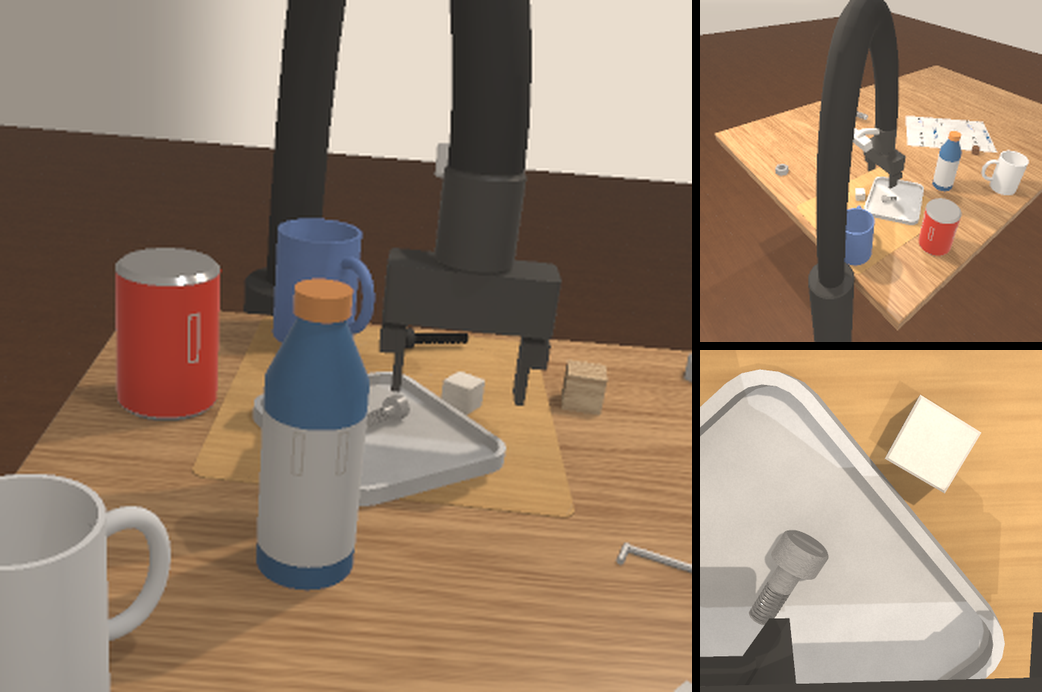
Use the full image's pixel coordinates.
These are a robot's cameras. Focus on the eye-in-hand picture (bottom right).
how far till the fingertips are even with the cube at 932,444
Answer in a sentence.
The approach depth from the fingertips to the cube at 932,444 is about 1.6 centimeters.
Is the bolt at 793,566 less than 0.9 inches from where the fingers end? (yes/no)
no
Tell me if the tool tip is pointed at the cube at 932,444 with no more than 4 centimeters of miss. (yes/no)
no
